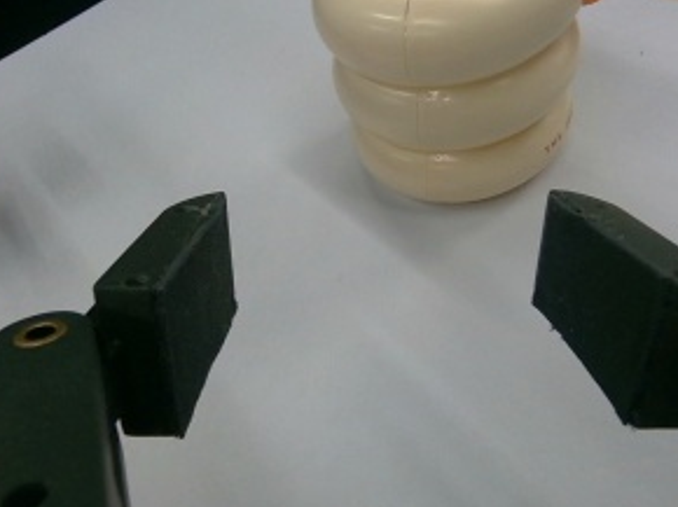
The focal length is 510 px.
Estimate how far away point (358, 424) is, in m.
0.18
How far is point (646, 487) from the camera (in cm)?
15.3
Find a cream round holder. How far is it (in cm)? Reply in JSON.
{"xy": [454, 57], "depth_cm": 16.8}
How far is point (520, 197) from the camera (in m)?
0.23
